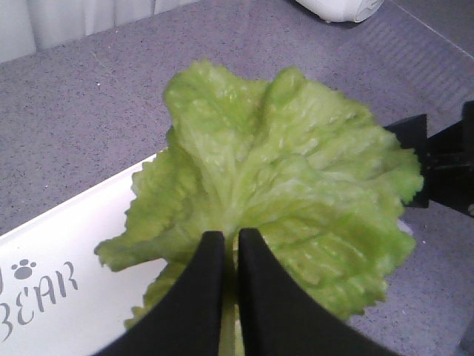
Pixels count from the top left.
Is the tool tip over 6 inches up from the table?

Yes

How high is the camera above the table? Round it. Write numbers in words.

Fifteen inches

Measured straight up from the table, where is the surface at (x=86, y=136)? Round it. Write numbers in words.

Zero inches

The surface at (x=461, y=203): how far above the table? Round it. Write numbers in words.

Nine inches

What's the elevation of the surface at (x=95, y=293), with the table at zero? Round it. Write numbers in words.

Zero inches

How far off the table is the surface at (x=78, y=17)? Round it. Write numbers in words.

One inch

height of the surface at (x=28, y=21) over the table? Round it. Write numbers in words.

Two inches

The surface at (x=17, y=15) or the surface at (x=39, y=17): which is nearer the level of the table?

The surface at (x=39, y=17)

